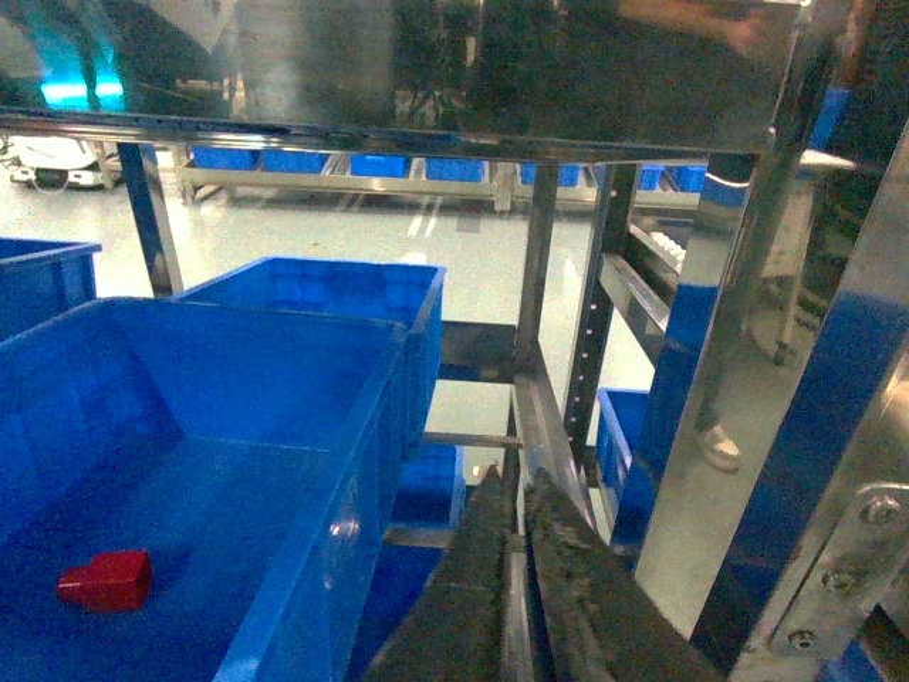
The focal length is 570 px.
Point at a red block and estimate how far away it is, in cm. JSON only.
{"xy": [107, 580], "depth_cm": 42.3}
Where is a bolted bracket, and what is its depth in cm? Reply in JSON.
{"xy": [852, 556], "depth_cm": 26.8}
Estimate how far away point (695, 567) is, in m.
0.244
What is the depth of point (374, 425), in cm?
43.2
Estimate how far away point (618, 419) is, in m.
1.148
